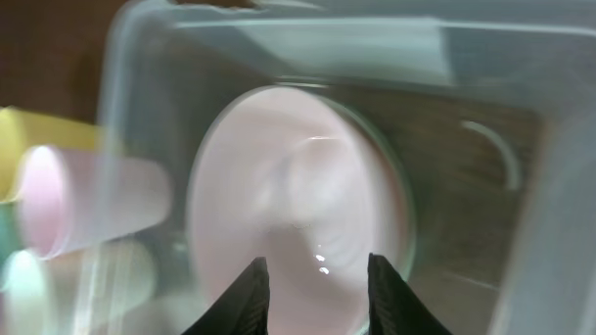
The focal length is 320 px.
Lining the jaws up with the container at <505, 54> requires a translation of 0.094 meters to the right and 0.053 meters up.
The distance separating the cup at <66, 225> from the fingertips is 0.195 meters.
Looking down the gripper's axis, the fingertips are behind the container at <505, 54> by 0.088 meters.
